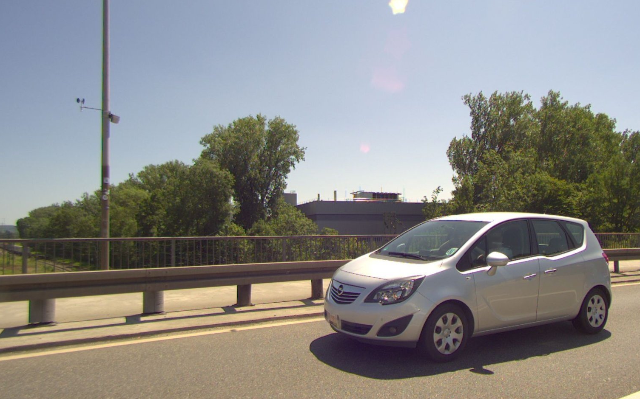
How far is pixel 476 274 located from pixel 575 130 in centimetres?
7576

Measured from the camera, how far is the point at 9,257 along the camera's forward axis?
761 cm

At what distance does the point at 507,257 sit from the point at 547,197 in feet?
189

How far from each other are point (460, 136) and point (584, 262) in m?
76.1

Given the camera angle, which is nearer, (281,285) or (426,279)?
(426,279)

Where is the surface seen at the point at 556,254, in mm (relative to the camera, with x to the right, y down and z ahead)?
(3011, 678, 5144)

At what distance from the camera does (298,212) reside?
6415 cm

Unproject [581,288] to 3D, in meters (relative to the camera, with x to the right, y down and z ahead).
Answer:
(3.42, 1.12, 5.26)

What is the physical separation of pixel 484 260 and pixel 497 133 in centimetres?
7177

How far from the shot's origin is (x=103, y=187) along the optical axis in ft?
28.2

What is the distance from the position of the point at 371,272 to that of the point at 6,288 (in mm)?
4304

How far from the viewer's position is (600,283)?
5.51 m

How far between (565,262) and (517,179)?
176 feet

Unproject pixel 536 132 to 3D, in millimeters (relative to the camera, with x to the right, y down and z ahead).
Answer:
(36845, -10929, 69673)

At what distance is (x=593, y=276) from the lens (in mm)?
5493

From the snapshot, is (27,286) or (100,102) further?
(100,102)

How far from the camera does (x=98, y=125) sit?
8.65m

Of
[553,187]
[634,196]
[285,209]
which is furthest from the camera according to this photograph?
[285,209]

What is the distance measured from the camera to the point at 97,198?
27.8 ft

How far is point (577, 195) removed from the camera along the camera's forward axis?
5106 cm

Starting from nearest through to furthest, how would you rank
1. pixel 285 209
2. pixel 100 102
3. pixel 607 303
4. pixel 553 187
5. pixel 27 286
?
pixel 27 286, pixel 607 303, pixel 100 102, pixel 553 187, pixel 285 209

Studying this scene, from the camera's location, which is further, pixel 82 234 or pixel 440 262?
pixel 82 234

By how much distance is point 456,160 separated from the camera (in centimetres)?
7532
